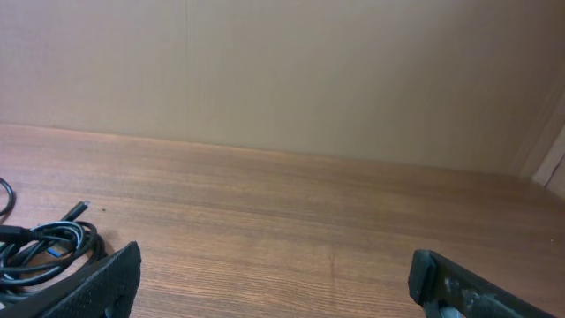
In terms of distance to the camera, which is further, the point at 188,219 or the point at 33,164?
the point at 33,164

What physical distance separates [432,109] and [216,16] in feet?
1.528

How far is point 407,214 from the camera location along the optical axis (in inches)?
18.07

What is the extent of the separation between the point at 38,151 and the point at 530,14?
936 millimetres

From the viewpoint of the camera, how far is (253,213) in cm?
42.5

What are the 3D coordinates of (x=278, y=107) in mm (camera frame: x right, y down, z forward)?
(-2, -107, 603)

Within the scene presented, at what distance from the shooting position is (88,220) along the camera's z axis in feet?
1.237

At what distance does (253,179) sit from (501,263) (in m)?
0.382

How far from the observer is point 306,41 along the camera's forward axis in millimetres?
545

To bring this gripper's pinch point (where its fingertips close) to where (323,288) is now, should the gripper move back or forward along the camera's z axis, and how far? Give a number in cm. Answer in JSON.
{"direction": "forward", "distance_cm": 21.8}

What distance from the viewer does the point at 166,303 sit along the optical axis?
0.280 metres

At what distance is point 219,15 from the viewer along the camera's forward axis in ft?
1.751

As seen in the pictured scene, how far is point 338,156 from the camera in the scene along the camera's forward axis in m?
0.639

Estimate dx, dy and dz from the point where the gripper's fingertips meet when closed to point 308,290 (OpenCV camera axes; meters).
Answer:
(0.031, 0.108, 0.214)

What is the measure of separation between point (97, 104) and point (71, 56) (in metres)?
0.105

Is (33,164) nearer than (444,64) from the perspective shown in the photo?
Yes

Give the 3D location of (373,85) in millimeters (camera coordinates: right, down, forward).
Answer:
(189, -147, 573)

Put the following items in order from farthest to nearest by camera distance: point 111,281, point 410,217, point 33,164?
1. point 33,164
2. point 410,217
3. point 111,281

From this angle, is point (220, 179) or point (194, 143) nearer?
point (220, 179)

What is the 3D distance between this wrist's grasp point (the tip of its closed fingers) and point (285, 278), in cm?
24.7

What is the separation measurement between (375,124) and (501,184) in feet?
0.944

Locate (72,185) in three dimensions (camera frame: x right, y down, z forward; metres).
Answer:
(-0.327, 0.042, 0.448)

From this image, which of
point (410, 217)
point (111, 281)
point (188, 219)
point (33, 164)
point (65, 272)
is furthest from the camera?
point (33, 164)

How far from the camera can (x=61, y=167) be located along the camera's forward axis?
49.5cm

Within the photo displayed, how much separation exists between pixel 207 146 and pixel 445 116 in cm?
50.7

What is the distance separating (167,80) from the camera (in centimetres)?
59.1

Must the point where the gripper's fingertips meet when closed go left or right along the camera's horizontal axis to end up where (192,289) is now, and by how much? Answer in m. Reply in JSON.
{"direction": "left", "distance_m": 0.091}
